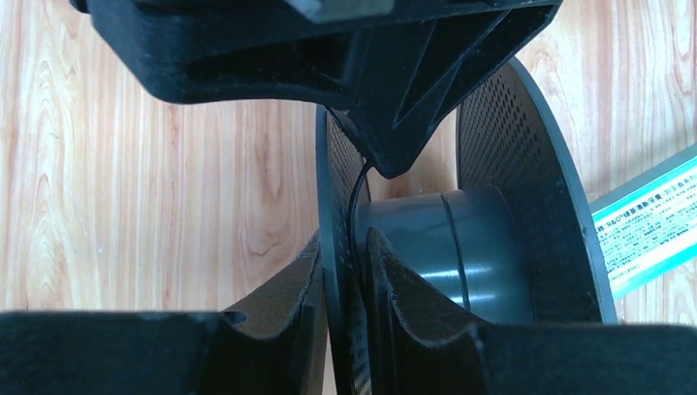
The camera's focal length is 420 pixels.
Operator: Which is nearer to the camera, would you say: the point at x=169, y=176 or the point at x=621, y=65?
Robot: The point at x=621, y=65.
Operator: Can you estimate how far the point at x=686, y=285 is from the point at x=555, y=82? (Unit: mm)
Robot: 157 millimetres.
Operator: What's the depth to the point at x=429, y=301? (Unit: mm)
Robot: 86 millimetres.
